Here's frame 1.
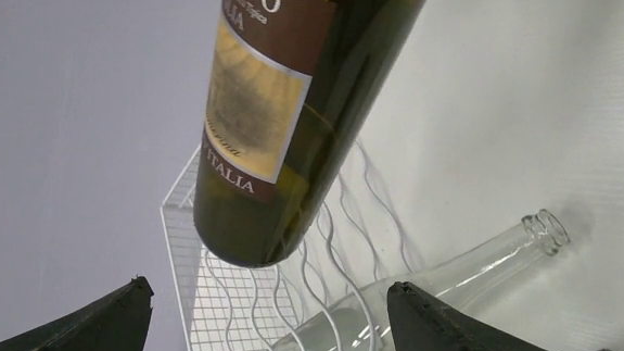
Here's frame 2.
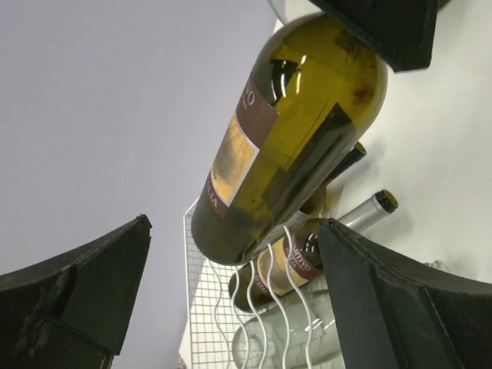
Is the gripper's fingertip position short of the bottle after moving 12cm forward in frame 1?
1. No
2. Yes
1. No
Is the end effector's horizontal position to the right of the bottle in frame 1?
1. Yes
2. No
2. No
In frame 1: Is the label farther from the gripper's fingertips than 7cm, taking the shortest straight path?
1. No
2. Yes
2. Yes
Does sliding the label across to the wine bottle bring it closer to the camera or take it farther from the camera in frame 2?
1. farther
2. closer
1. farther
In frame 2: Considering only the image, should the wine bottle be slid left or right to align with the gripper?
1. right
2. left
2. left
